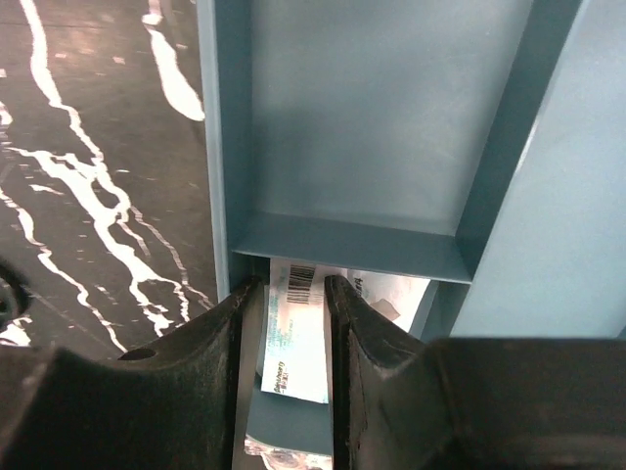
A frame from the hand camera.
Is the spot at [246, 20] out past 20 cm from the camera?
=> Nope.
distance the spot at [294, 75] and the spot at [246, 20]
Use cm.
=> Around 1.9 cm.
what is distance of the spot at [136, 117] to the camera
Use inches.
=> Around 4.9 in.
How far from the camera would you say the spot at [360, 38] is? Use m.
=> Around 0.103 m.
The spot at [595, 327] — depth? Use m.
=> Around 0.147 m.
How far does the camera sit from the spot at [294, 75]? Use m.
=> Around 0.111 m.
